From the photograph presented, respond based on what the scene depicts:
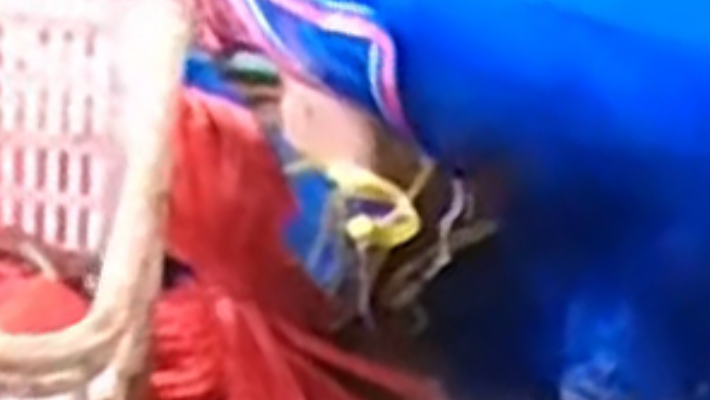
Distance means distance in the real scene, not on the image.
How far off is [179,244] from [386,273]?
0.595ft

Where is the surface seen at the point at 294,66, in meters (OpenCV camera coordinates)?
(-0.039, -0.087, 1.149)

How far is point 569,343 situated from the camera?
3.640 feet

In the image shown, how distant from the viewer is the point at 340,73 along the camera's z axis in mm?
1128

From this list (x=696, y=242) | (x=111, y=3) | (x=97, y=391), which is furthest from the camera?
(x=696, y=242)

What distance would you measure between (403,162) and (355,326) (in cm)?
12.7

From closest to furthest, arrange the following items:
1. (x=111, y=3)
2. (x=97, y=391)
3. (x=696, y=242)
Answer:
(x=97, y=391)
(x=111, y=3)
(x=696, y=242)

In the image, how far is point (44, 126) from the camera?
1.011 metres

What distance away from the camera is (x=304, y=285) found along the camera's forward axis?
3.870 ft

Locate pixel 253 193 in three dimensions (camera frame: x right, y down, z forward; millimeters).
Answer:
(-58, -3, 1019)

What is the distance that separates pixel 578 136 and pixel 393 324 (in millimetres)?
192

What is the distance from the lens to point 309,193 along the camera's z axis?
1.237 meters

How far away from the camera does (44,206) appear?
103.1 centimetres

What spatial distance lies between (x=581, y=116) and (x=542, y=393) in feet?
0.603

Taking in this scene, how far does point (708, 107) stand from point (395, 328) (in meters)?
0.265

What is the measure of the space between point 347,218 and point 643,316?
200mm

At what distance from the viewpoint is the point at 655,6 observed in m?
1.088

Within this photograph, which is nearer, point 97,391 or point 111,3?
point 97,391

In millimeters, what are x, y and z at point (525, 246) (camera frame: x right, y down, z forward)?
(109, 30, 1136)

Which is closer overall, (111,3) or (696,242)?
(111,3)

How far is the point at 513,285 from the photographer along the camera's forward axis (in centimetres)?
114.3

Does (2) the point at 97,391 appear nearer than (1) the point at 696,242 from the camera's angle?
Yes

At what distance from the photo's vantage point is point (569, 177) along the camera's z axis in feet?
3.614
